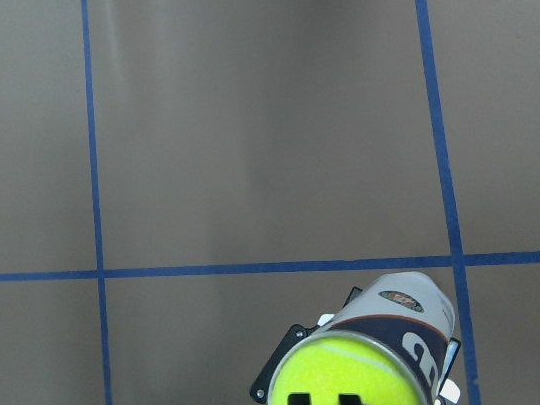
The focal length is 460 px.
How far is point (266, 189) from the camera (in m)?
0.47
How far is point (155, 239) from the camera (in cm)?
52.4
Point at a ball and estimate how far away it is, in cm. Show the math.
Position in the image: (331, 366)
Opposite edges: (275, 373), (402, 373)
Apparent size = 402 − 275 = 127 px
Physical size ≈ 5.3 cm
Depth = focal length × physical size / apparent size = 460 × 5.3 / 127 = 19.2 cm
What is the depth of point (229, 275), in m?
0.49
